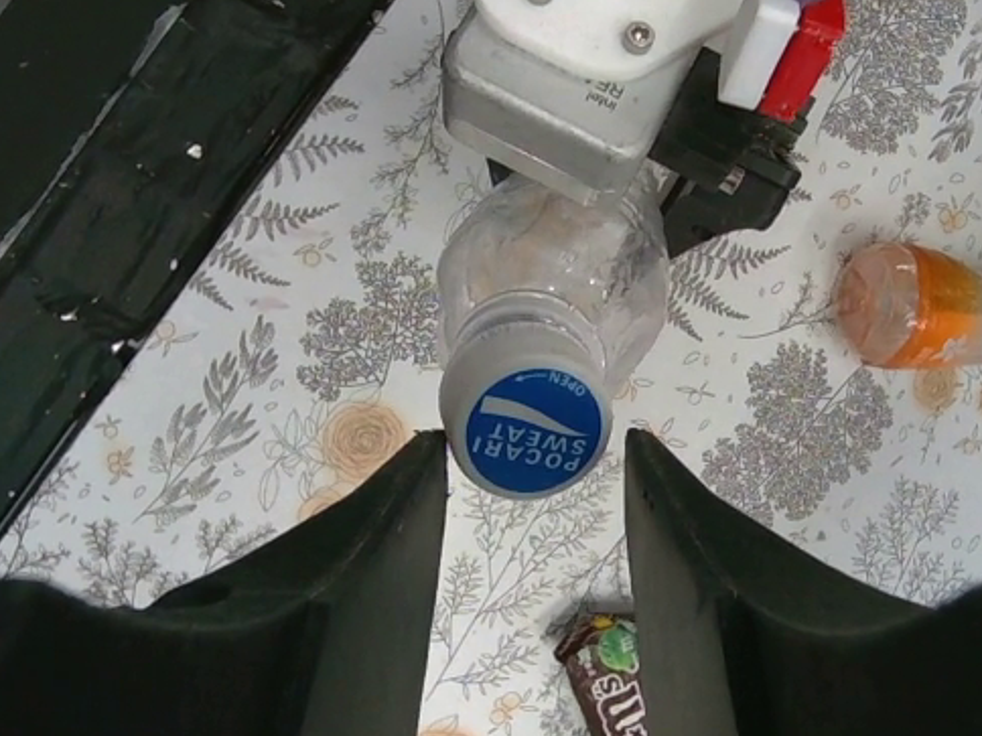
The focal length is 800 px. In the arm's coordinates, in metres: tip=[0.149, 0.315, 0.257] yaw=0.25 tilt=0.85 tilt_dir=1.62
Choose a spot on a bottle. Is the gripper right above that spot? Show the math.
Bottle: at (552, 282)
Spot straight below the gripper: (535, 449)
Gap right in the image ≈ 0.008 m
Gap up in the image ≈ 0.032 m
Image right, in the arm's axes = (cos(yaw), sin(yaw)) = (cos(0.25), sin(0.25)) = (0.969, 0.247)
Image up, in the arm's axes = (-sin(yaw), cos(yaw)) = (-0.247, 0.969)
Move = gap right × image right + gap up × image up = 0.008 × (0.969, 0.247) + 0.032 × (-0.247, 0.969) = (0.000, 0.033) m
Goal = tip + move = (0.149, 0.315) + (0.000, 0.033) = (0.149, 0.348) m
Length of the move = √(0.000² + 0.033²) = 0.033 m
Lined up (within 0.02 m)? 0.033 ≥ 0.02, so no
